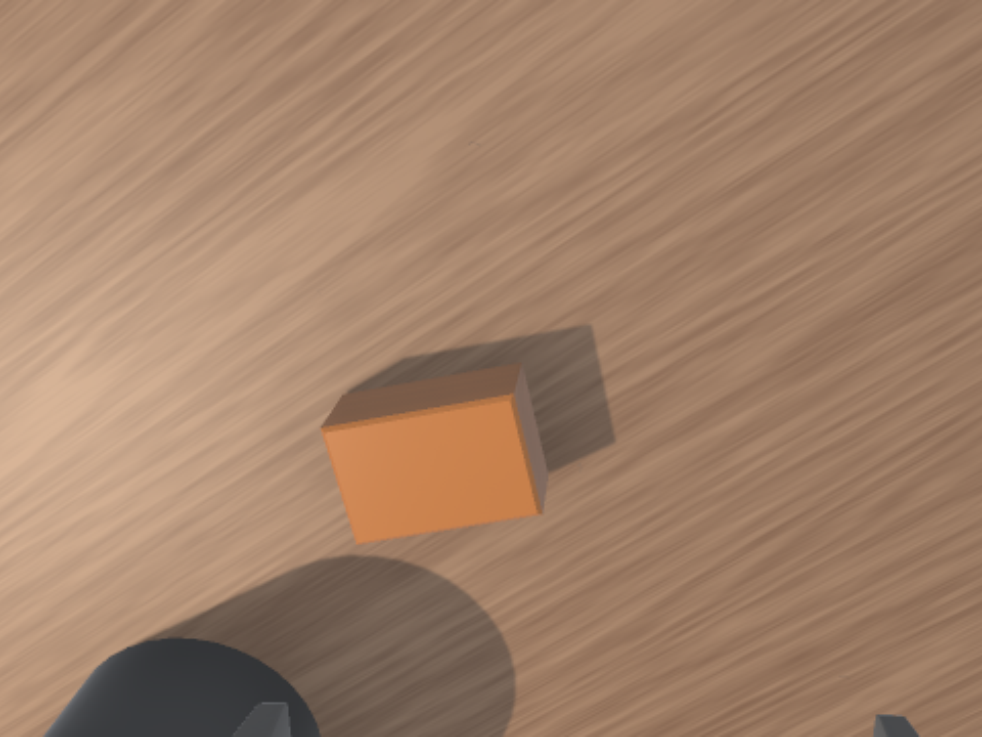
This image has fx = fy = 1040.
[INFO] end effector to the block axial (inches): 6.5
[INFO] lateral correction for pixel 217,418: left
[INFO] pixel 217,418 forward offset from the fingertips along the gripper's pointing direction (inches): 7.7
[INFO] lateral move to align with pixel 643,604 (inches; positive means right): 0.7
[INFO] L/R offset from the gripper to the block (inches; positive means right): -1.6
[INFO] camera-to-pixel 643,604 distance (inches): 13.2
